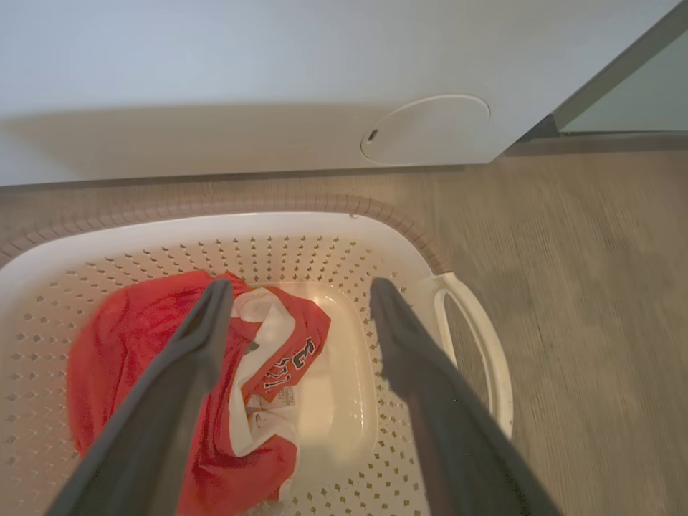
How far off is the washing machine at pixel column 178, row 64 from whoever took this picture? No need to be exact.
approx. 200mm
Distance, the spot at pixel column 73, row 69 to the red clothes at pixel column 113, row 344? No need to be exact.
approx. 194mm
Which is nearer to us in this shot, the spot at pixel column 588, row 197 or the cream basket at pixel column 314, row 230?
the cream basket at pixel column 314, row 230
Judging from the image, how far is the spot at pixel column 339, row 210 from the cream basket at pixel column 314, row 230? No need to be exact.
approx. 30mm
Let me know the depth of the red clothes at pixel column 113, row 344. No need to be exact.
approx. 260mm
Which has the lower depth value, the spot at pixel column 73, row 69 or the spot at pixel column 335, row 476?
the spot at pixel column 73, row 69
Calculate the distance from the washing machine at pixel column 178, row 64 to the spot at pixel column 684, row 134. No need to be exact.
approx. 539mm
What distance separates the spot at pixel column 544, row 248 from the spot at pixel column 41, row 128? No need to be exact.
approx. 537mm
